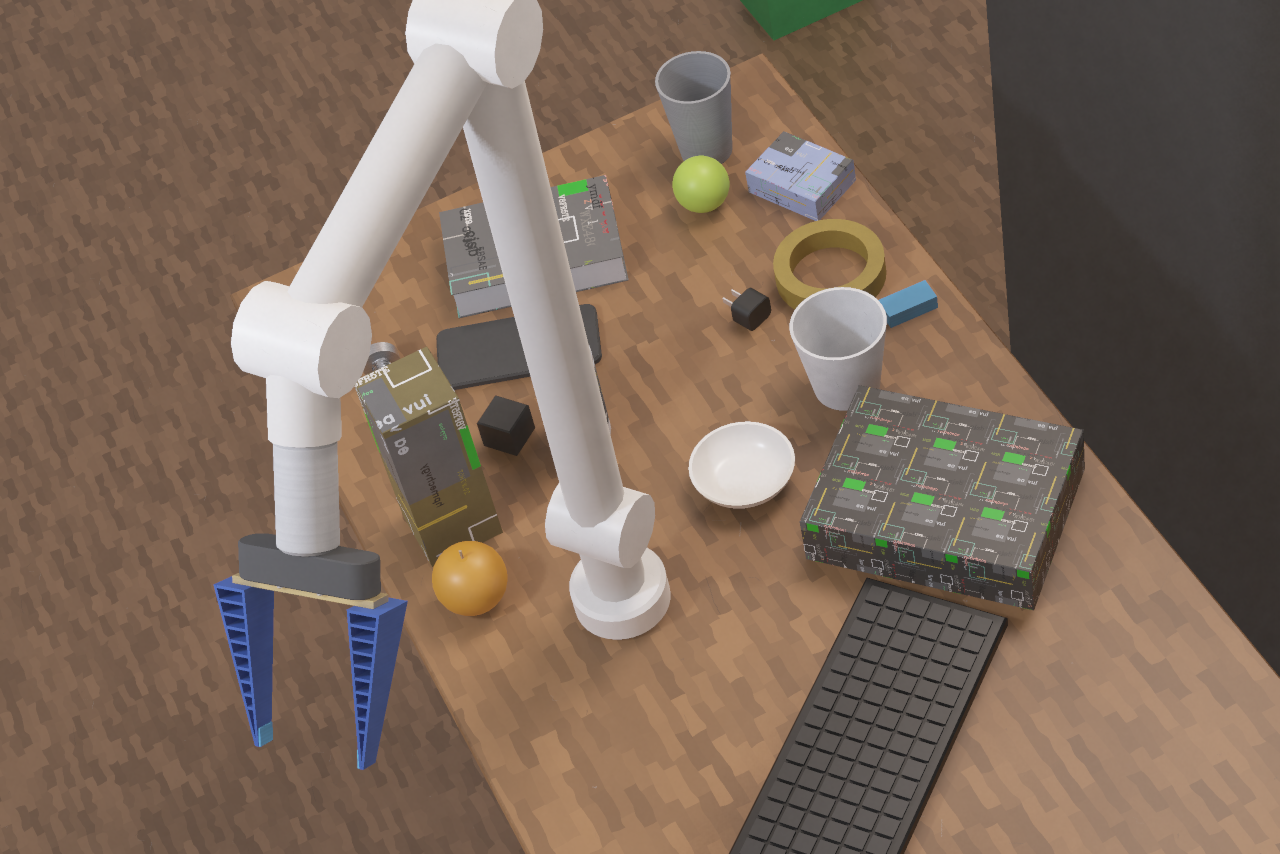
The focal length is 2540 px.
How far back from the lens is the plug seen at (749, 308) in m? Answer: 2.42
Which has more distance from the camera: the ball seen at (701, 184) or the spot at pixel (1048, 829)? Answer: ball seen at (701, 184)
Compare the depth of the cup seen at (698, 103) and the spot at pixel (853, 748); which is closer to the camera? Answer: spot at pixel (853, 748)
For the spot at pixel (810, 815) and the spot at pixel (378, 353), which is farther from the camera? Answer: spot at pixel (378, 353)
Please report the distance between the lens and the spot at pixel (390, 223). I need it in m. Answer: 1.73
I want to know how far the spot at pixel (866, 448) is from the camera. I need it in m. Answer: 2.25
